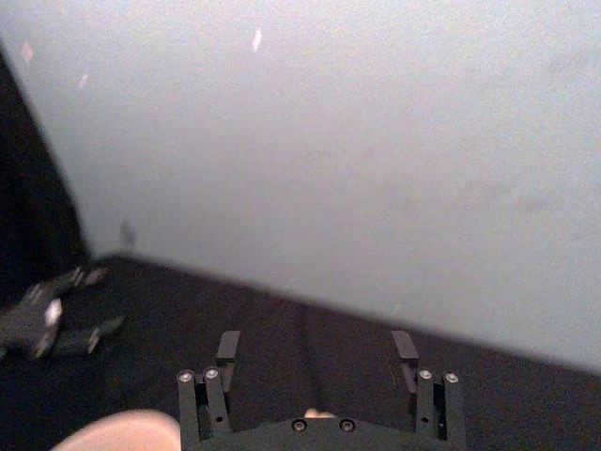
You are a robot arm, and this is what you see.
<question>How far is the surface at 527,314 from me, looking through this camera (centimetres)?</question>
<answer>about 37.8 cm</answer>
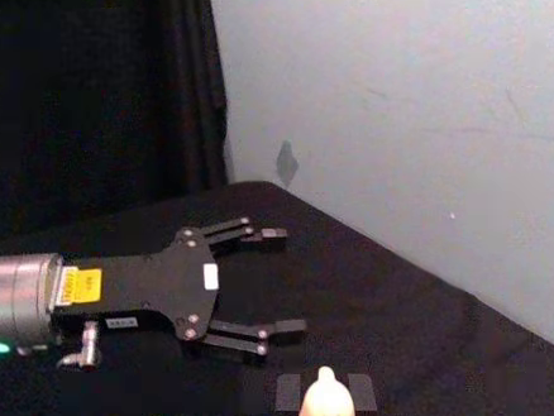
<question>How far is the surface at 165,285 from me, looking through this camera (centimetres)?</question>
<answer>about 30.8 cm</answer>
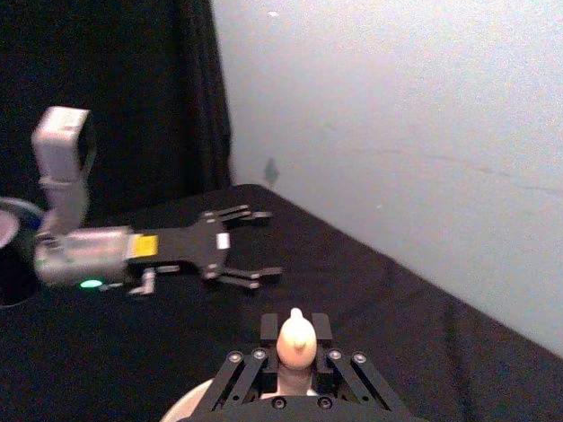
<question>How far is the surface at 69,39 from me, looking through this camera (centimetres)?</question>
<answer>about 74.2 cm</answer>
